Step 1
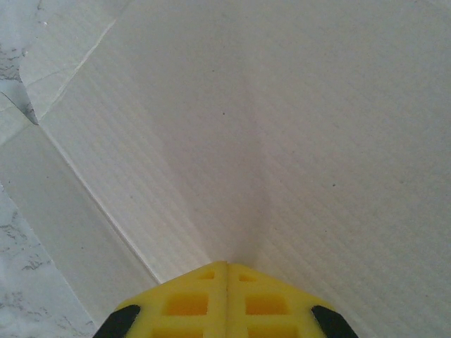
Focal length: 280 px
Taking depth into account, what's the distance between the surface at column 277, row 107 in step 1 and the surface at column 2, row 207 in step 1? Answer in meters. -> 0.134 m.
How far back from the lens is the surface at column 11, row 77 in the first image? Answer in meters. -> 0.134 m.
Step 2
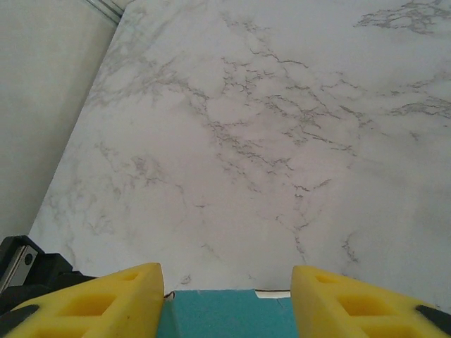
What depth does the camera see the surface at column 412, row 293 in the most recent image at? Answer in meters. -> 0.154 m.
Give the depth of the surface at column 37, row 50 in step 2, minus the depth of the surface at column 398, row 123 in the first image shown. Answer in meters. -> 0.491 m.
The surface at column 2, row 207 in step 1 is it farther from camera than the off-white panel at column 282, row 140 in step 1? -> Yep.
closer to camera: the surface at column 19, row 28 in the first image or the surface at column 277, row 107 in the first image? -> The surface at column 277, row 107 in the first image.
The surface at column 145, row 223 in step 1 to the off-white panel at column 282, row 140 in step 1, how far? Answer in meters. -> 0.060 m.
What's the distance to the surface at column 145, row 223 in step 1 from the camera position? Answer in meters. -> 0.107 m.
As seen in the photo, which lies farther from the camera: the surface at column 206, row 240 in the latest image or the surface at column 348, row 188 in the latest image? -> The surface at column 206, row 240 in the latest image.
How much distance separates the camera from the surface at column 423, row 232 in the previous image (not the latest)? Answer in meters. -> 0.080 m.
